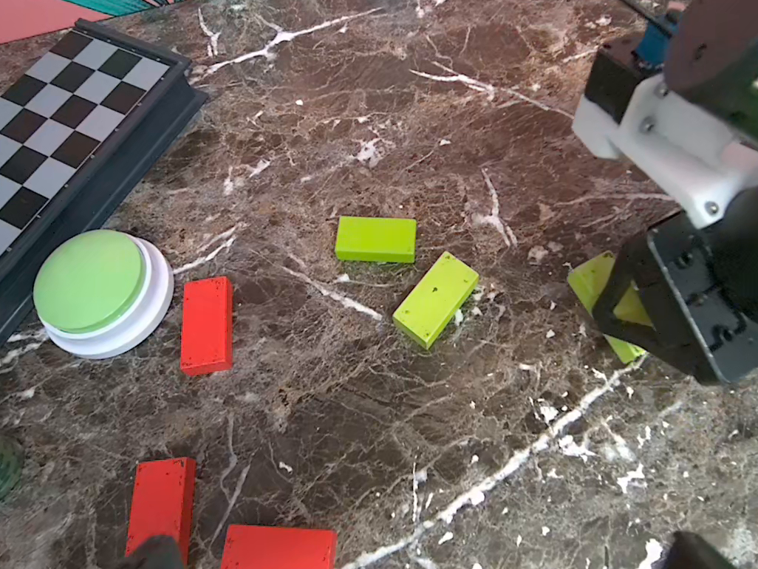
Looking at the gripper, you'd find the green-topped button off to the left in this shot.
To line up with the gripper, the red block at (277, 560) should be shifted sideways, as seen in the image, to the right.
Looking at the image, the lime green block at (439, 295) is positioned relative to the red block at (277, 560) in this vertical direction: up.
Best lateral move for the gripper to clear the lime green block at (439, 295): left.
